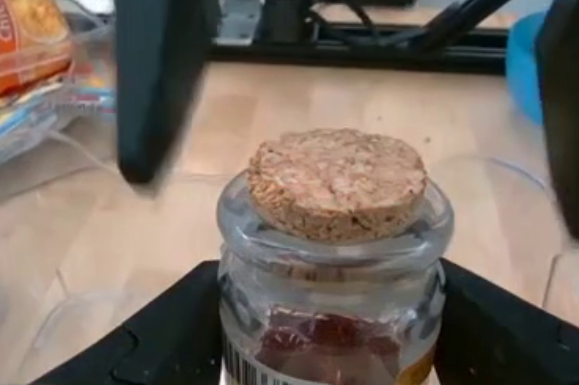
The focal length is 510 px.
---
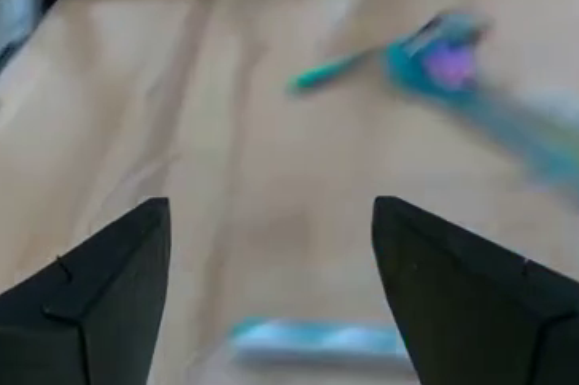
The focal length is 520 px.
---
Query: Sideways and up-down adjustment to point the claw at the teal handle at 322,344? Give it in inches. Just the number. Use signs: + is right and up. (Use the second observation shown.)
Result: [1.4, -4.5]
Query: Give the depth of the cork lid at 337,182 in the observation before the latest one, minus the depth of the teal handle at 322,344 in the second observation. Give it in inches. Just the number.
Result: -5.9
